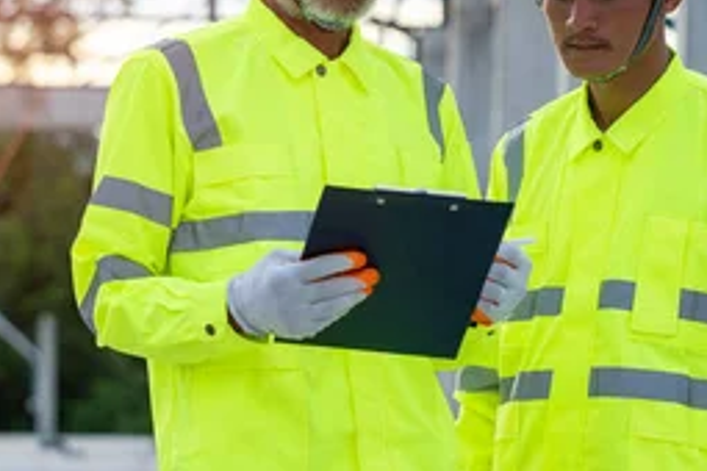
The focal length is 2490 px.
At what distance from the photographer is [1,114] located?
88.8ft

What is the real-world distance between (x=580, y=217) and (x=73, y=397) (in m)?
54.5

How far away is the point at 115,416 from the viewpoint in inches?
2194

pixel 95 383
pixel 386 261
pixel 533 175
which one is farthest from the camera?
pixel 95 383

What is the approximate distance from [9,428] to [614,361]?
55.3 m

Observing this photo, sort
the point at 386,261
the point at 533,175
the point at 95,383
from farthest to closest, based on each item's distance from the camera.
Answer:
the point at 95,383, the point at 533,175, the point at 386,261

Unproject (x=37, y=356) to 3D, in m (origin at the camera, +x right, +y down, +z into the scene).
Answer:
(-5.46, 2.08, 43.05)

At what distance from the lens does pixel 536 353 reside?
3.96 meters

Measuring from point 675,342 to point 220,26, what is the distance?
2.79 ft

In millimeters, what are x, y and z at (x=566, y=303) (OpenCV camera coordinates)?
(337, 107, 3929)

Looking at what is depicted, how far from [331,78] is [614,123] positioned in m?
0.49

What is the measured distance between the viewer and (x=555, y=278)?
396 cm

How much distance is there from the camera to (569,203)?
3.99 m

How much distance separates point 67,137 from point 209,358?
57393 mm

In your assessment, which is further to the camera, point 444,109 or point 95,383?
point 95,383

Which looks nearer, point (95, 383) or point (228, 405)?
point (228, 405)

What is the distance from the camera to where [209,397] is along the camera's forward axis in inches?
144

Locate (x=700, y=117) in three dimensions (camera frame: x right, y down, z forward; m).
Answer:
(0.55, -0.19, 3.94)

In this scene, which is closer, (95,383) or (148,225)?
(148,225)

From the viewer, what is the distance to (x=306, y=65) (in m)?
3.77

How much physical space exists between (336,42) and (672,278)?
0.63 meters

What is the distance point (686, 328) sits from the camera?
384cm

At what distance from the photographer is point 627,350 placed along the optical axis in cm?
384
